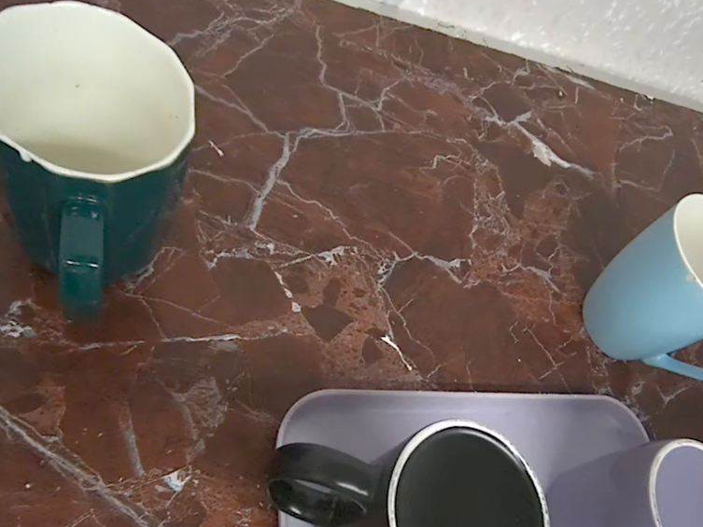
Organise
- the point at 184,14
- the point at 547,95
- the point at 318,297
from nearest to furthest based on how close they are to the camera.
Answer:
1. the point at 318,297
2. the point at 184,14
3. the point at 547,95

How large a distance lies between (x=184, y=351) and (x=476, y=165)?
0.28 meters

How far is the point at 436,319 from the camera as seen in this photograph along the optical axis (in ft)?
1.39

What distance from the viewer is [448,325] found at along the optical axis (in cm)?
42.4

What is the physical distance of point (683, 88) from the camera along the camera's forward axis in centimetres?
71.4

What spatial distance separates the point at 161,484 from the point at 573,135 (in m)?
0.45

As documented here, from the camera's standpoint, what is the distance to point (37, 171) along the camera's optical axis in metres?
0.25

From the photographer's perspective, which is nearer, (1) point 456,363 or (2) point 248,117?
(1) point 456,363

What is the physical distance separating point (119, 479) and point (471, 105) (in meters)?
0.39

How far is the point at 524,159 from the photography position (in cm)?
53.7

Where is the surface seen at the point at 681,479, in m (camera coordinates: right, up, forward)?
(0.186, -0.114, 0.331)

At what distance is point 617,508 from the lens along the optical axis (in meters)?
0.32

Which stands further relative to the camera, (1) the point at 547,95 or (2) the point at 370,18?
(1) the point at 547,95

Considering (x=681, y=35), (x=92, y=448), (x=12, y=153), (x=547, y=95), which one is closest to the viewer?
(x=12, y=153)

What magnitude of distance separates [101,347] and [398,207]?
0.723 feet

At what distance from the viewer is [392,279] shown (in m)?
0.43

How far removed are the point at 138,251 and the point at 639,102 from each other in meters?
0.53

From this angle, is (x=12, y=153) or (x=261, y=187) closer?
(x=12, y=153)

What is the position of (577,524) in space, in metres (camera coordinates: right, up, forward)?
(0.132, -0.143, 0.345)

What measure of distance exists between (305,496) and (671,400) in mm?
328

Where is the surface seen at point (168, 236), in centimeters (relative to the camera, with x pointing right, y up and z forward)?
(-10.6, 1.2, 38.1)

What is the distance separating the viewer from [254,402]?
0.35 meters

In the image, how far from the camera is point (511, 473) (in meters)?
0.27
